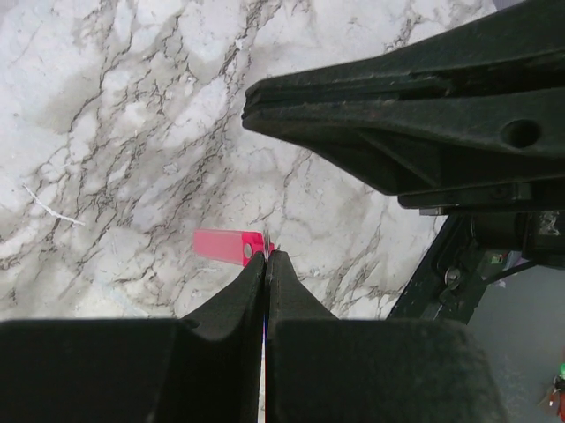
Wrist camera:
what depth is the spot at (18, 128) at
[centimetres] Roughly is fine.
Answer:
22 centimetres
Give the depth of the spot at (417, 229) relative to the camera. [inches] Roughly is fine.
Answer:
16 inches
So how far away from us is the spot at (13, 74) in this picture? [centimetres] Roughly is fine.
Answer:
22 centimetres
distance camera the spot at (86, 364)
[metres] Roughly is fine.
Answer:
0.03 metres
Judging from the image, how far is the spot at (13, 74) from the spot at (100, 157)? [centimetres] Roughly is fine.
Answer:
7 centimetres
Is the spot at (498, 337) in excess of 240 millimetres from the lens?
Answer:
yes
